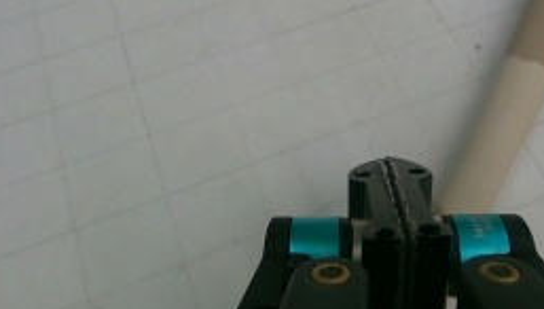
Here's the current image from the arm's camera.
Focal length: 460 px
**the point at [396, 221] or the point at [405, 83] nearer to camera
Answer in a sentence.**
The nearer one is the point at [396, 221].

**Please report the distance between the lens and the point at [157, 77]. A rough figure will do. Answer in a sentence.**
I'd estimate 0.14 meters.

**Is the point at [13, 37] more remote from the camera than the point at [502, 242]? True or false?**
true

